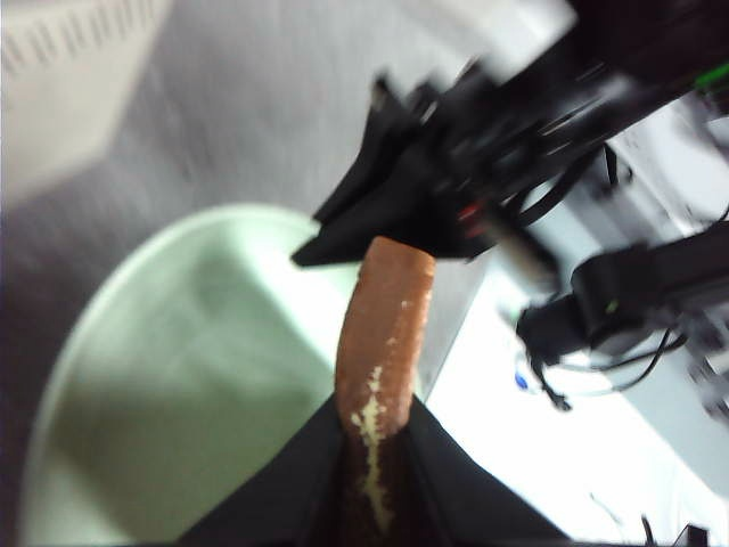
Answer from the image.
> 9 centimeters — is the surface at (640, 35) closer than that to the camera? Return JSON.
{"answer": false}
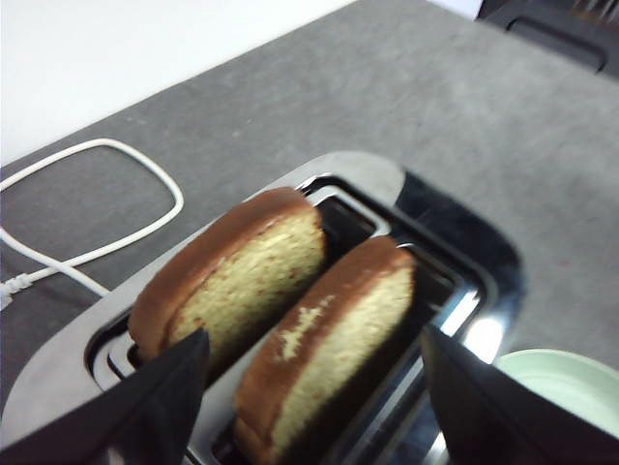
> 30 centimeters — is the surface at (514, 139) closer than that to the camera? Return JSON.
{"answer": false}
